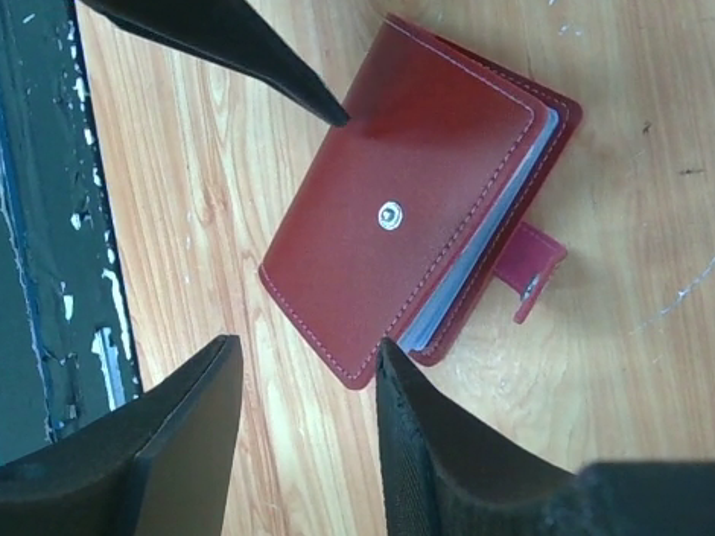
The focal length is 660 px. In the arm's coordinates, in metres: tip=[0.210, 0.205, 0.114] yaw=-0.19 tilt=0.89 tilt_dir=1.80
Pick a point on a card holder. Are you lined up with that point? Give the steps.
Card holder: pixel (403, 229)
Going straight down, the gripper lands at: (396, 317)
Offset right in the picture ≈ 0.001 m
Offset up in the picture ≈ 0.028 m
Picture right, in the arm's axes = (cos(yaw), sin(yaw)) = (cos(-0.19), sin(-0.19)) = (0.982, -0.189)
Picture up, in the arm's axes = (-sin(yaw), cos(yaw)) = (0.189, 0.982)
Move = offset right × picture right + offset up × picture up = 0.001 × (0.982, -0.189) + 0.028 × (0.189, 0.982) = (0.006, 0.027) m
Goal = tip + move = (0.210, 0.205) + (0.006, 0.027) = (0.216, 0.232) m
Distance to move = √(0.006² + 0.027²) = 0.028 m
Lined up (within 0.02 m)? 0.028 ≥ 0.02, so no
